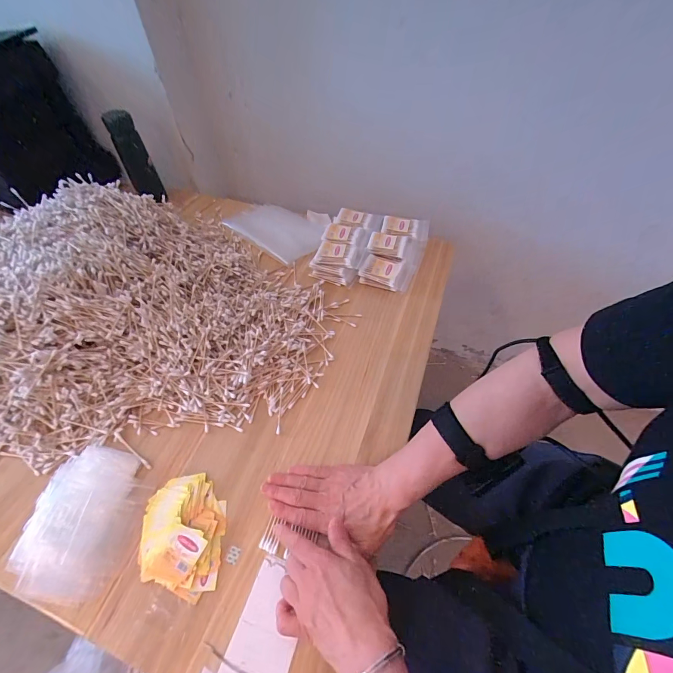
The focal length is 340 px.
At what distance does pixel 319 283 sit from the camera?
0.629 metres

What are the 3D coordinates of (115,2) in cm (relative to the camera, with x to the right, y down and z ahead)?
(-39.8, -60.0, 61.4)

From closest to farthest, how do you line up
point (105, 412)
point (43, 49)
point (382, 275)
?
point (105, 412)
point (382, 275)
point (43, 49)

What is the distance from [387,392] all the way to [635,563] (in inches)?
13.16

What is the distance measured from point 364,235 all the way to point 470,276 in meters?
0.297

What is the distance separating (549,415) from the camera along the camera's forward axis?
31.3 cm

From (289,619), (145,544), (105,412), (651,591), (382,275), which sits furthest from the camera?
(382,275)

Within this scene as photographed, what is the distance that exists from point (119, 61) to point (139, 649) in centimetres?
97.5

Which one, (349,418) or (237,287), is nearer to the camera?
(349,418)

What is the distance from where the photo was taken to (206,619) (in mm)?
358

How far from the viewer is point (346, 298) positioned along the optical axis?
63.0 centimetres

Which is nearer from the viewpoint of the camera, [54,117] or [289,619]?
[289,619]

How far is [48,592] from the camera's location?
0.356 meters

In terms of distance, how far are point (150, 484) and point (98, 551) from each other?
80 mm

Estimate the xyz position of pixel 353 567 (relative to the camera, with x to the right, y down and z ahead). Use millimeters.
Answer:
(17, 228, 336)

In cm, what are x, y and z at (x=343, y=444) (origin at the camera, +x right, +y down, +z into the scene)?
(0.9, 14.7, 46.6)

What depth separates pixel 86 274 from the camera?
49.5 cm

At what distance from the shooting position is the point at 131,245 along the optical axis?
1.873ft

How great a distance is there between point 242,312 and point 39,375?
28.1 cm

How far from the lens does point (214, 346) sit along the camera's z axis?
1.775ft

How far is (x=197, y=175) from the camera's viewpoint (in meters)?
0.842

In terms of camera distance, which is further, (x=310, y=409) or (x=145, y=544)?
(x=310, y=409)

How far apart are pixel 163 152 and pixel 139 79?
5.49 inches
